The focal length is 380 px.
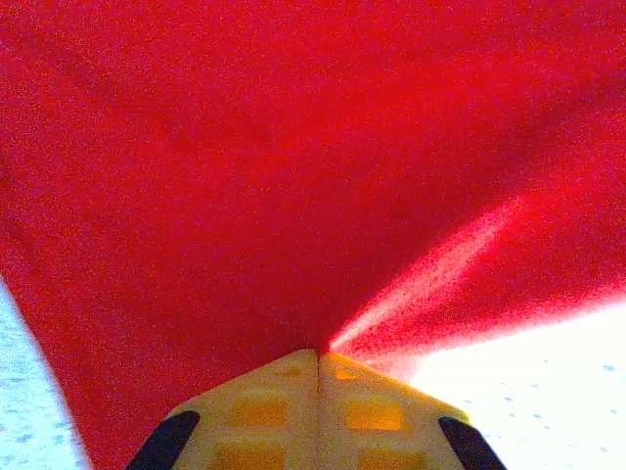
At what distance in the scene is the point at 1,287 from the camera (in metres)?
0.161

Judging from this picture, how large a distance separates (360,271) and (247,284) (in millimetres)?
44

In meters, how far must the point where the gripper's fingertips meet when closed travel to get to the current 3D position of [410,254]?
0.063

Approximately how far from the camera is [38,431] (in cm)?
16.4

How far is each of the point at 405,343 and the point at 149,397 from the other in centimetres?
10.3

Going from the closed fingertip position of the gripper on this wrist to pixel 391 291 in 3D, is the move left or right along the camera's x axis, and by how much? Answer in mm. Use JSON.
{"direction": "right", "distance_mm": 27}

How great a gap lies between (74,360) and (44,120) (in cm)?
10.0

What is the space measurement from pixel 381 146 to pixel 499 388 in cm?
10.5

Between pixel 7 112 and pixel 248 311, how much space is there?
0.129 metres

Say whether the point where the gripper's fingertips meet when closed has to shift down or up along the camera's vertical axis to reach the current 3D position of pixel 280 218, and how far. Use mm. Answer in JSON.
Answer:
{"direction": "up", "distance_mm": 40}

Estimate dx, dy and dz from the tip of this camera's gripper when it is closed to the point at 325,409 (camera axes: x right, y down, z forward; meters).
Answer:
(0.001, -0.004, -0.028)

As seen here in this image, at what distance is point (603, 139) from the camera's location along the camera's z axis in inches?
5.08

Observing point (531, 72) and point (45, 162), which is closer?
point (531, 72)

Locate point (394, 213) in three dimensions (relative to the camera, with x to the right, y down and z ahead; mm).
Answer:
(30, -8, 142)

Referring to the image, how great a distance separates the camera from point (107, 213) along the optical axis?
0.156 meters

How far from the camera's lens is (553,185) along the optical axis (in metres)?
0.134

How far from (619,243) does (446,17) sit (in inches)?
4.03

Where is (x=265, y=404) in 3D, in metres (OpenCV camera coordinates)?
(-0.009, 0.032, 0.072)

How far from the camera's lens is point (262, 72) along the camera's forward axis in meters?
0.148

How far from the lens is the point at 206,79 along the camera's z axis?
149mm

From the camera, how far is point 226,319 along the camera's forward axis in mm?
150

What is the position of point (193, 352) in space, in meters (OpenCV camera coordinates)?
(-0.047, 0.047, 0.149)

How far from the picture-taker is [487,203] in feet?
0.444
